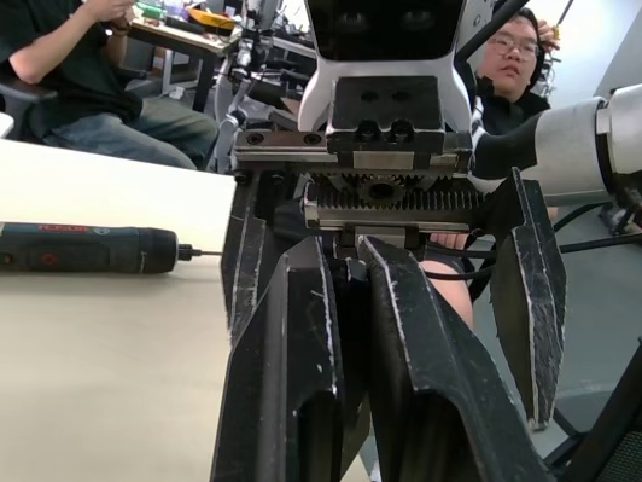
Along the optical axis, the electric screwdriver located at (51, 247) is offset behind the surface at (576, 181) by 7.9cm.
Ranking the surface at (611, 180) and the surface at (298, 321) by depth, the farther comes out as the surface at (611, 180).
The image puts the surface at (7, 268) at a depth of 35.5cm.
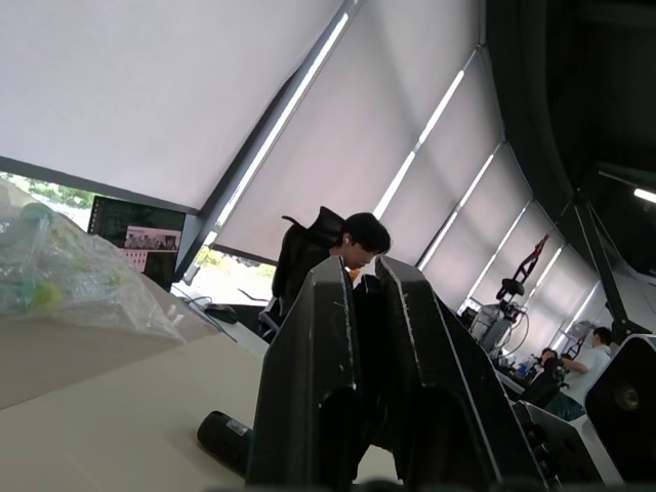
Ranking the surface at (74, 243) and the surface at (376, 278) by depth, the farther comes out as the surface at (74, 243).
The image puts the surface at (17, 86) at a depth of 76.7cm.
